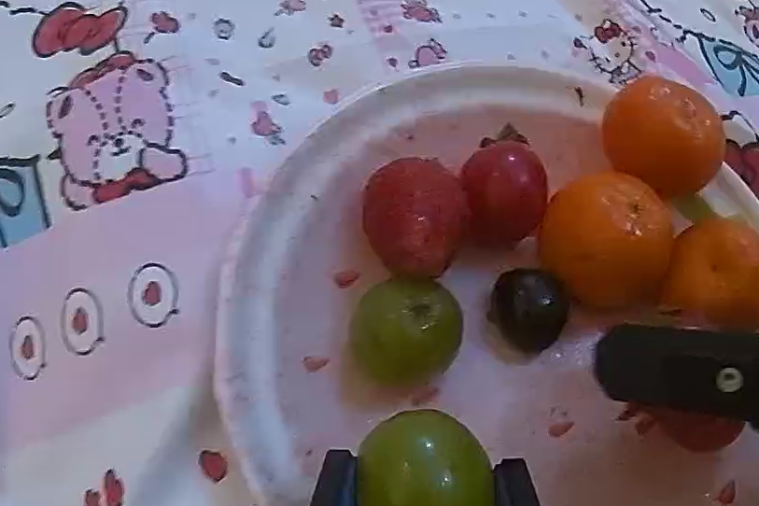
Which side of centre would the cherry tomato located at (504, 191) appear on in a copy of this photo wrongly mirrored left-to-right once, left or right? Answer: Left
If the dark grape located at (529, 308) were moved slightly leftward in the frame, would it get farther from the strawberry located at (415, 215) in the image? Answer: No
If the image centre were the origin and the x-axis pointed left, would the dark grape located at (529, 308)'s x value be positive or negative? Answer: Negative
